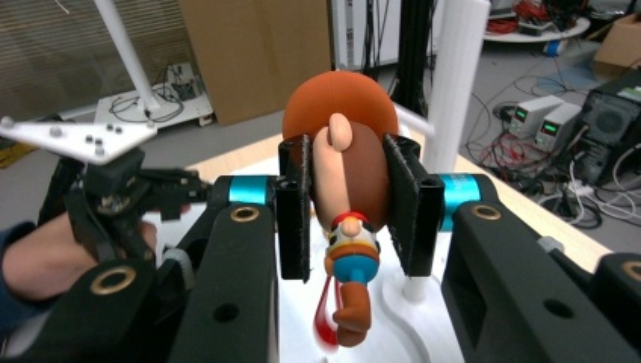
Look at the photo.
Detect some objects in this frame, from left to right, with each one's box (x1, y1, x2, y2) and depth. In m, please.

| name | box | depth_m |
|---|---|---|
| white pole | [94, 0, 160, 110] | 1.923 |
| cardboard box | [180, 0, 331, 126] | 1.722 |
| white pole | [422, 0, 490, 174] | 0.160 |
| white power supply | [509, 95, 564, 139] | 1.505 |
| white power supply | [535, 103, 582, 153] | 1.398 |
| black electronic device | [576, 71, 641, 185] | 1.153 |
| cardboard box | [593, 14, 641, 77] | 1.917 |

